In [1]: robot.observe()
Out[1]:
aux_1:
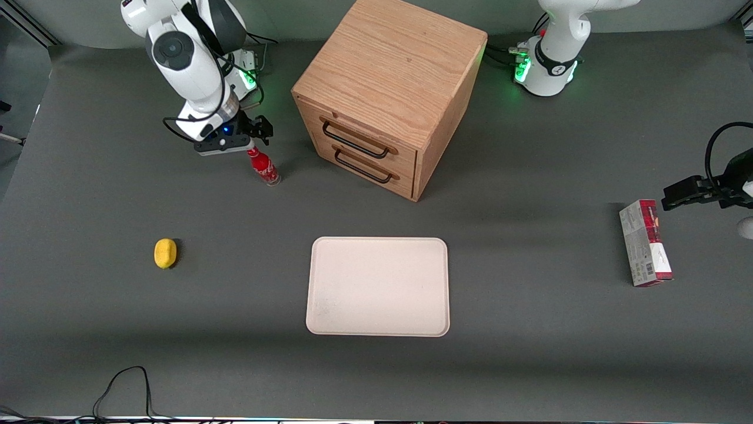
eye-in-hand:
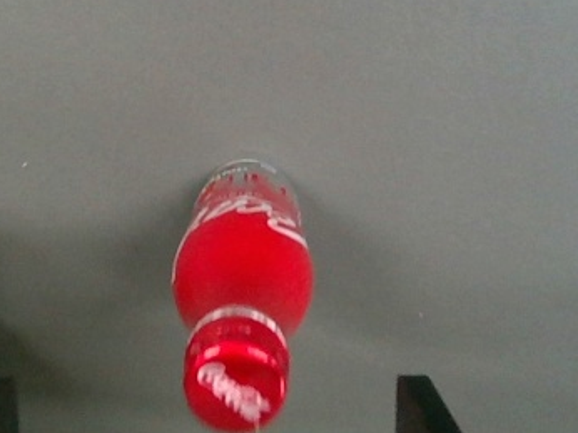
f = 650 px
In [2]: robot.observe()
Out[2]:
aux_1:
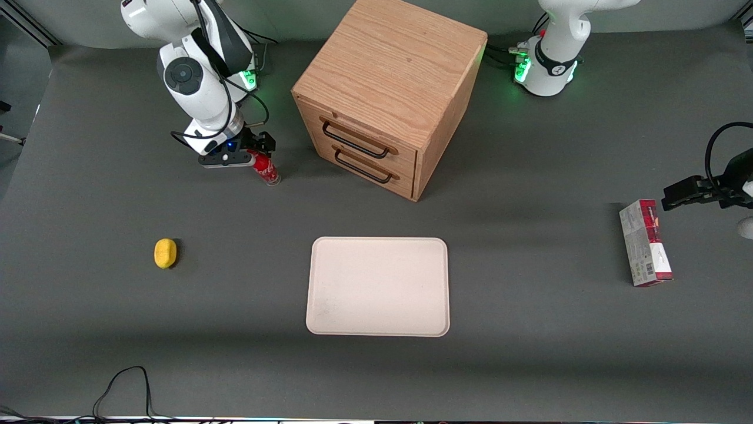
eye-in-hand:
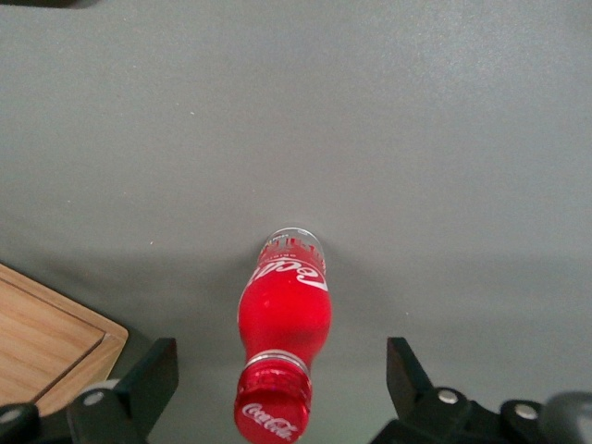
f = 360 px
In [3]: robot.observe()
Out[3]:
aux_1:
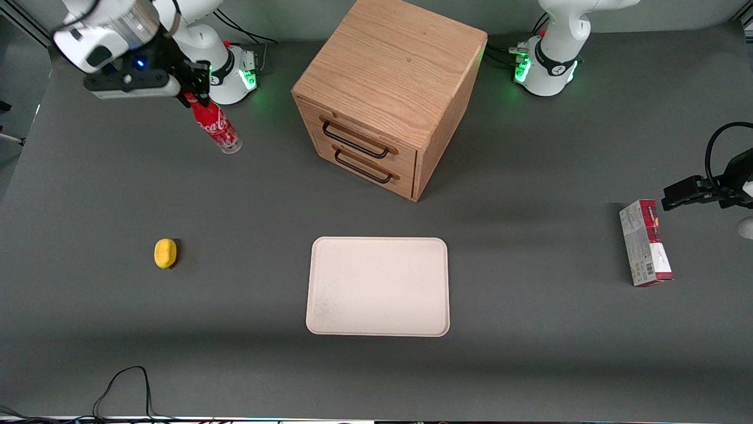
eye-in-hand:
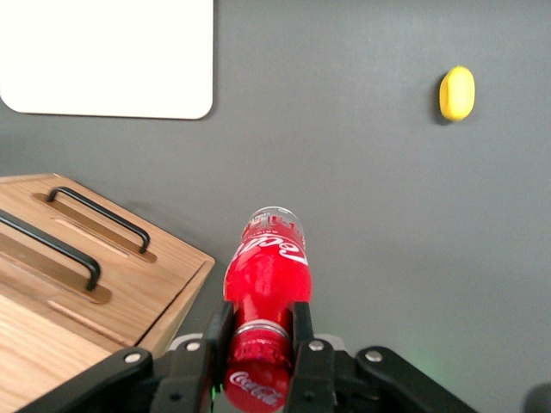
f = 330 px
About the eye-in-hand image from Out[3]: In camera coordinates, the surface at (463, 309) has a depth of 0.664 m.
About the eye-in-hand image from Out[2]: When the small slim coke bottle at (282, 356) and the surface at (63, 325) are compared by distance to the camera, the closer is the small slim coke bottle at (282, 356).
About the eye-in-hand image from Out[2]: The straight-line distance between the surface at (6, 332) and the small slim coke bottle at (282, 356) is 0.220 m.
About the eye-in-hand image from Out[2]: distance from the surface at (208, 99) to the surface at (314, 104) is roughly 0.084 m
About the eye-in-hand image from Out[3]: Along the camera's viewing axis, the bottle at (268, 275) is 0.165 m out.
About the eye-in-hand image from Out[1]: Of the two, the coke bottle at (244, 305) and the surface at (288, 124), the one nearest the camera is the coke bottle at (244, 305).
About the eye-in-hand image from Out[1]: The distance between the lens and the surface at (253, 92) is 0.331 m.
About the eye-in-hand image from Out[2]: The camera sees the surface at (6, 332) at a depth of 0.238 m.
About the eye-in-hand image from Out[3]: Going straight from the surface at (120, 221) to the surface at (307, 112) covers 0.362 m.
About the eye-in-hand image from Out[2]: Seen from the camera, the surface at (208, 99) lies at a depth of 0.278 m.
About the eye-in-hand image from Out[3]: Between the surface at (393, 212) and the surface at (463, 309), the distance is 0.253 m.
